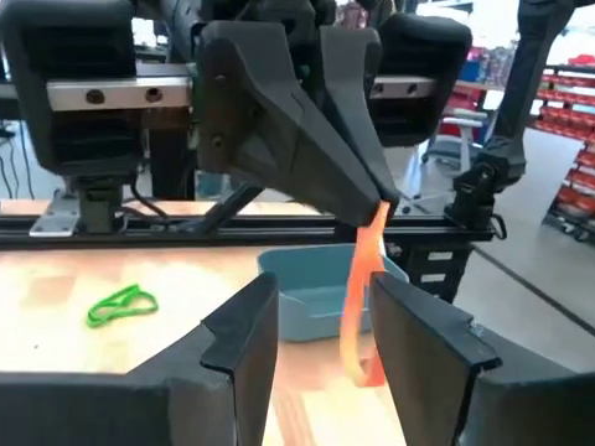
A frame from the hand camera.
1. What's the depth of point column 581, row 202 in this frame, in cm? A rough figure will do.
316 centimetres.
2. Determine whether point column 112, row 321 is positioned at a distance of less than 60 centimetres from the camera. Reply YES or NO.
YES.
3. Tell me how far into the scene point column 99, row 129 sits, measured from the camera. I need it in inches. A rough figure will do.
6 inches.
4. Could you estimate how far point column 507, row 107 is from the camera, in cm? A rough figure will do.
74 centimetres.
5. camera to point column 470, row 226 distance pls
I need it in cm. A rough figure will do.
70 centimetres.
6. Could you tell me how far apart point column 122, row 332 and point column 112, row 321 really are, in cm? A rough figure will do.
2 centimetres.
